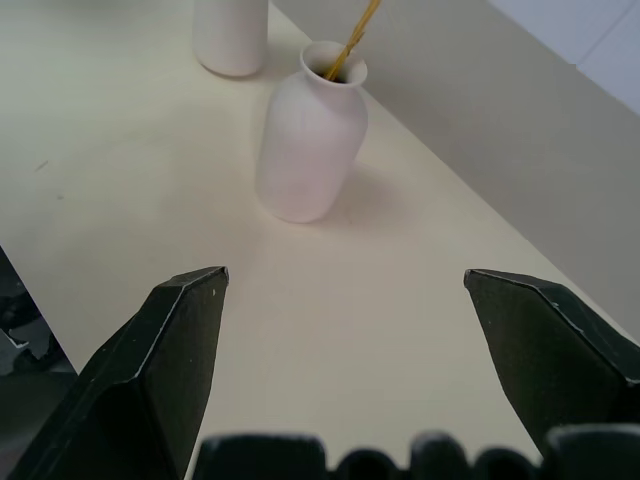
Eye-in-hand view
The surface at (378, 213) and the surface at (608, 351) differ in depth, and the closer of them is the surface at (608, 351).
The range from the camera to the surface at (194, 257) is 32.2 cm.
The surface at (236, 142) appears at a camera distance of 39.6 cm.
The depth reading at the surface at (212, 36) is 40.2 cm.
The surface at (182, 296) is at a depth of 7.4 cm.
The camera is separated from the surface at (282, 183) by 32.5 cm.
